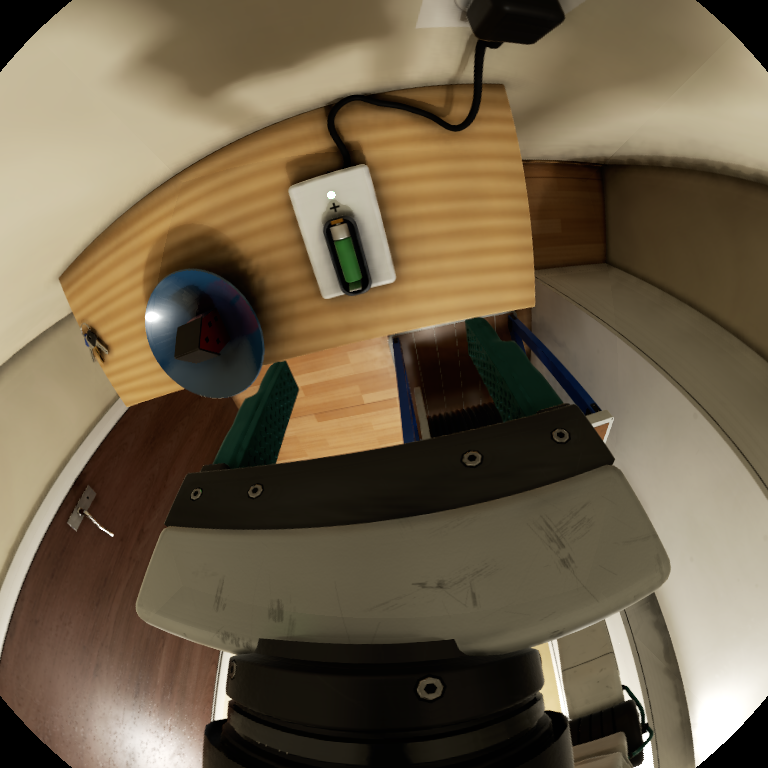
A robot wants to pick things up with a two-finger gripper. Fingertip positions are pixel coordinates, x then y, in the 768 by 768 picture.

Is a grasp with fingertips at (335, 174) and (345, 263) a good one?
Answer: No

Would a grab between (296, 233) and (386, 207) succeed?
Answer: Yes

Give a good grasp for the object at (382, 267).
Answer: [[296, 245], [393, 218]]

